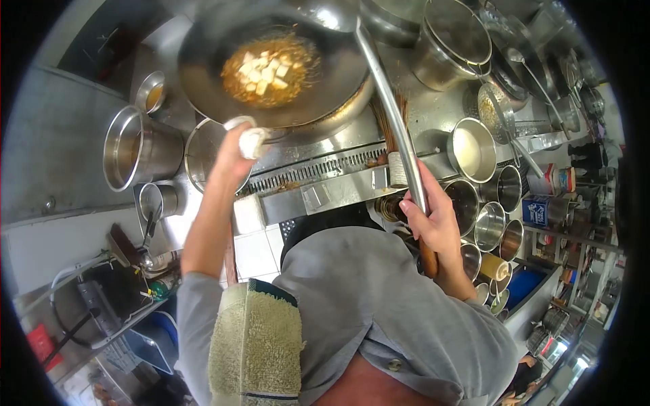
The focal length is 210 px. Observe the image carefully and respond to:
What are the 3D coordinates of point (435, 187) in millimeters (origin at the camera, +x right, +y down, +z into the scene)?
(162, -24, 245)

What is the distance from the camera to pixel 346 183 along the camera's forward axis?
0.546 metres

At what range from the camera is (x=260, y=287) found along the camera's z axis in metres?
0.176

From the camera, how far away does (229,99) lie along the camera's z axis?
398mm

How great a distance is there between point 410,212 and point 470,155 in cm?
47.2

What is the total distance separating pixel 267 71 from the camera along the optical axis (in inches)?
16.85

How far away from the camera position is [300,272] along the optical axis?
1.071 ft

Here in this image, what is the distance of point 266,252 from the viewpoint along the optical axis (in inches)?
54.44

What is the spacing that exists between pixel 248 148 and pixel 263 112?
140 millimetres

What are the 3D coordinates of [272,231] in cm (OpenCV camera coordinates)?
(-29.1, 17.8, 139.1)

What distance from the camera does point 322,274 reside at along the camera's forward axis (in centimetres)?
28.1

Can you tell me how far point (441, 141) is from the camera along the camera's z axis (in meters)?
0.546

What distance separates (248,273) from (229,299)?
4.395 ft

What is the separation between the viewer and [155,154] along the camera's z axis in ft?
1.410

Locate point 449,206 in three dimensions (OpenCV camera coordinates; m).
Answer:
(0.178, 0.002, 0.234)

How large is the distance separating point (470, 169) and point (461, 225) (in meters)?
0.181
